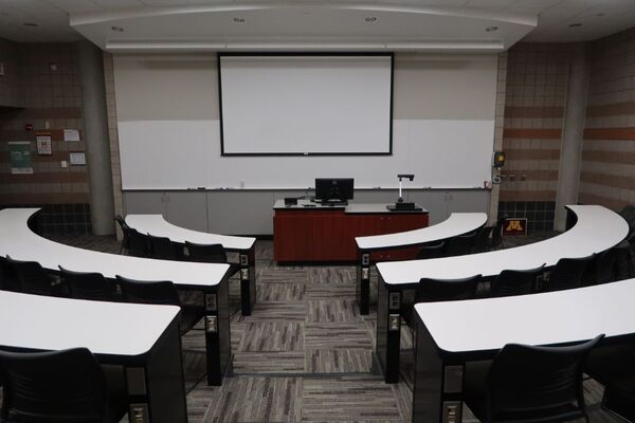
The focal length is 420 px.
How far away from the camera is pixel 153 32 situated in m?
5.77

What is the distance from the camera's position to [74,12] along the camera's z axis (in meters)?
5.23

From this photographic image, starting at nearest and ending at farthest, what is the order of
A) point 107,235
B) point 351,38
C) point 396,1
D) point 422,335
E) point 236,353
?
1. point 422,335
2. point 236,353
3. point 396,1
4. point 351,38
5. point 107,235

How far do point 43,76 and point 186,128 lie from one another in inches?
103

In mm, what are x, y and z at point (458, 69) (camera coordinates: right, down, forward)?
(2321, -2339, 6852)

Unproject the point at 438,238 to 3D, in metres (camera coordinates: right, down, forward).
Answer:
(1.20, 0.27, 4.14)

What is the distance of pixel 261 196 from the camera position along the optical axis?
699 centimetres

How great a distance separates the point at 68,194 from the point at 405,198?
5.92 metres

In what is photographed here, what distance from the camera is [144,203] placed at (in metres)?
7.00

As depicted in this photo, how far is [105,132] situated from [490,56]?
6.53 m

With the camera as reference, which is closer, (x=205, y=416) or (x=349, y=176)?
(x=205, y=416)

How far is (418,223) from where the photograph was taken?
18.1ft

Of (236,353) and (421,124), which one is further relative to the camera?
(421,124)

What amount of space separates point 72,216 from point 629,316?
26.4 feet

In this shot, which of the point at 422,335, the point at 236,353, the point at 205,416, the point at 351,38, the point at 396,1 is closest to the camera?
the point at 422,335

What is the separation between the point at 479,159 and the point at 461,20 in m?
2.49

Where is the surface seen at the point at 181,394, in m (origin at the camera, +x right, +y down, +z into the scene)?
(-0.72, 0.97, 2.20)

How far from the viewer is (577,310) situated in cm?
211

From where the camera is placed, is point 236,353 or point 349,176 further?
point 349,176

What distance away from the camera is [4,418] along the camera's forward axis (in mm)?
1726

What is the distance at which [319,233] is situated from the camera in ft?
18.2

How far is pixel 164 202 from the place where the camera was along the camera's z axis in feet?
22.9

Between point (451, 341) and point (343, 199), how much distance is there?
414cm
